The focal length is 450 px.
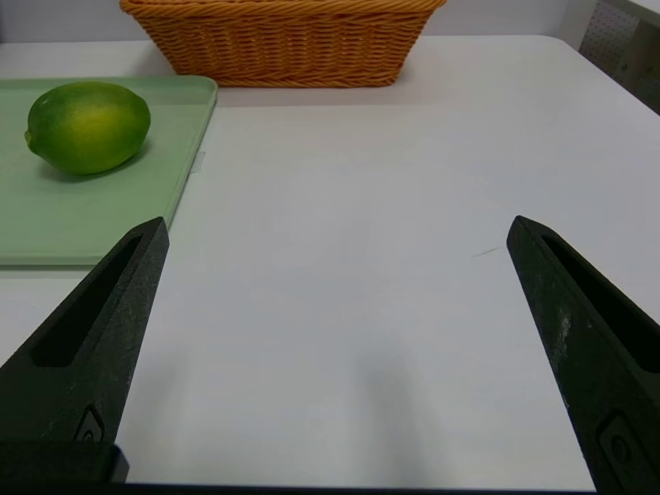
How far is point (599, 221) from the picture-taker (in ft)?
0.999

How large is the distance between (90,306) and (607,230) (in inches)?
12.22

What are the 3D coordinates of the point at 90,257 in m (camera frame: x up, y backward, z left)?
(-0.006, -0.258, 0.145)

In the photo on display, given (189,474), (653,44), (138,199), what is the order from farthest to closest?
(653,44)
(138,199)
(189,474)

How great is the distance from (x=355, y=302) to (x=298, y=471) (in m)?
0.094

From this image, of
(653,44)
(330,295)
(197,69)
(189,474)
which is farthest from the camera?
(653,44)

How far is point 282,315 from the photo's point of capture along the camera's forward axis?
0.777ft

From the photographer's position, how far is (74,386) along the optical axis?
66 millimetres

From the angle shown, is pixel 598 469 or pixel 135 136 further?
pixel 135 136

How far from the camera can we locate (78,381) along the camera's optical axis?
0.067m

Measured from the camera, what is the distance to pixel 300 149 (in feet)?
1.196

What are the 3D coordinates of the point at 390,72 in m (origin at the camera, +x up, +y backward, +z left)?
(0.171, -0.442, -0.058)

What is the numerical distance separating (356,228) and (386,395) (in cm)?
11.8

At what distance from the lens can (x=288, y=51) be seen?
0.417 metres

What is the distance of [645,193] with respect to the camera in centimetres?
33.0

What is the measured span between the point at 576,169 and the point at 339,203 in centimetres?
18.7

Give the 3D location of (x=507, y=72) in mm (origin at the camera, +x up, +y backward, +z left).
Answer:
(188, -491, -189)

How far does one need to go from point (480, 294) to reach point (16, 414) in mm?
232

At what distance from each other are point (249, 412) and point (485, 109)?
353 millimetres

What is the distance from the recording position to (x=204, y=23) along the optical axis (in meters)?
0.386

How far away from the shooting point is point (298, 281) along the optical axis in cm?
25.5

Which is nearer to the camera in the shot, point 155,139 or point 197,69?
point 155,139

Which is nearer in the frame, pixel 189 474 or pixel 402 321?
pixel 189 474
